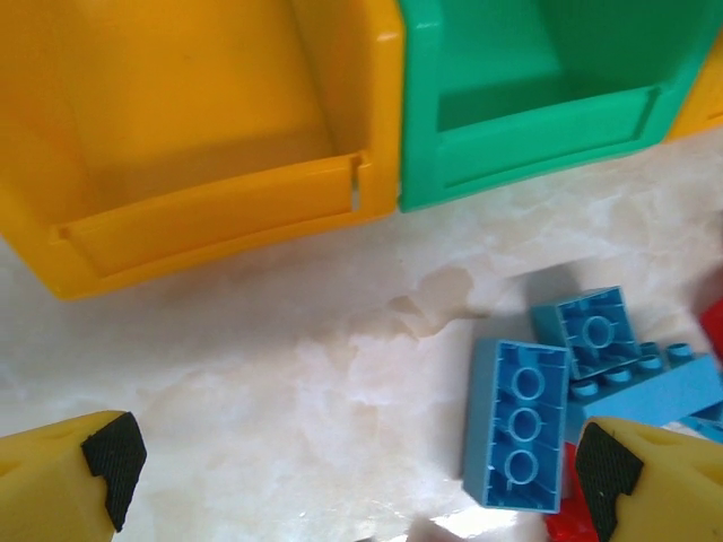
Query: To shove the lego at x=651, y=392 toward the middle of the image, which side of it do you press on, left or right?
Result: Right.
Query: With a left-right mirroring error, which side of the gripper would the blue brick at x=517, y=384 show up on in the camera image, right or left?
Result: Left.
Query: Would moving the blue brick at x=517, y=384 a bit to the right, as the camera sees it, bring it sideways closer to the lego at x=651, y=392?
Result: Yes.
